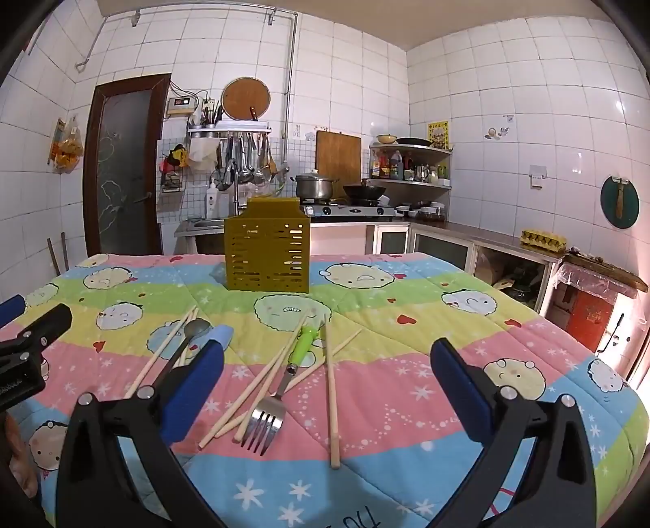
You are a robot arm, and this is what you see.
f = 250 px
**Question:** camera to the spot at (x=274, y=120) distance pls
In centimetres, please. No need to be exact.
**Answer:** Its depth is about 163 cm.

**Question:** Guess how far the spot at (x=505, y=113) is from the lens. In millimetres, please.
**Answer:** It's 1298 mm away.

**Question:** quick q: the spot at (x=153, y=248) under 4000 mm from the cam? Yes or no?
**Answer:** yes

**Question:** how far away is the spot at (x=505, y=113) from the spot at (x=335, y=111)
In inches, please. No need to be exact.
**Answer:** 57 in or so.

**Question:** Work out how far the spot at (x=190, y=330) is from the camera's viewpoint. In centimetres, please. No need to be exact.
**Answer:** 28 cm from the camera.

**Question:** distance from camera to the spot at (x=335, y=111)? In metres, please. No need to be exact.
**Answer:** Its depth is about 1.83 m.

